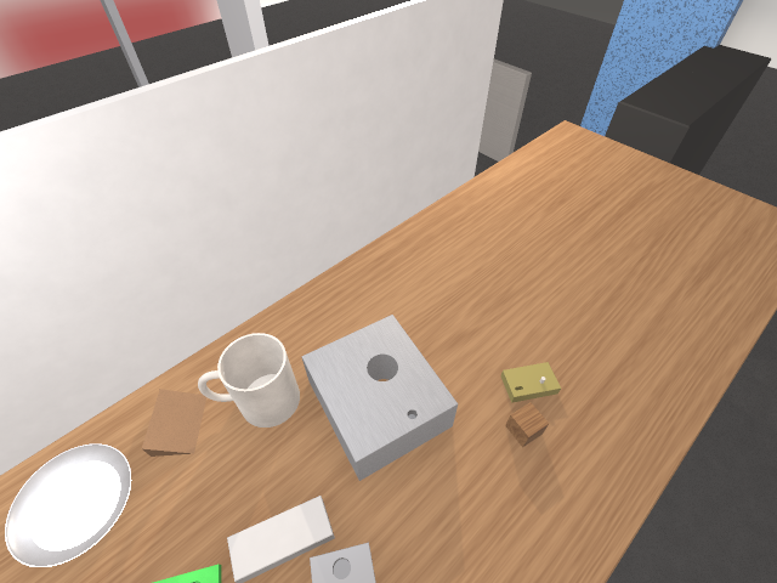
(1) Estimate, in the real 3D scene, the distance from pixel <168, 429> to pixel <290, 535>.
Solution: 22 centimetres.
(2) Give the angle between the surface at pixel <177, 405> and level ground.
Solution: 26 degrees.
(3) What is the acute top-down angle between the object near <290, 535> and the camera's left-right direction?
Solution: 24 degrees.
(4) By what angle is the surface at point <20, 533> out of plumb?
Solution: 60 degrees.
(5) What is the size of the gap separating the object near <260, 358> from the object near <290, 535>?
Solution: 12 centimetres.
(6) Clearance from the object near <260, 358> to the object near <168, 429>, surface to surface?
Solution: 4 centimetres.
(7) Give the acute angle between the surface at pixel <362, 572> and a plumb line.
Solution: 90 degrees.
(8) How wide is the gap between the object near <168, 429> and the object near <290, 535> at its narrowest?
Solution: 12 centimetres.
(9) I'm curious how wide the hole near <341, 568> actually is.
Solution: 2 centimetres.
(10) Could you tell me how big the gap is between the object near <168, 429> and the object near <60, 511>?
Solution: 2 centimetres.
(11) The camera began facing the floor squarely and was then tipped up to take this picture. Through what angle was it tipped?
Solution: 41 degrees.
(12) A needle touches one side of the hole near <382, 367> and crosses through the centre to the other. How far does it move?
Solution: 4 centimetres.
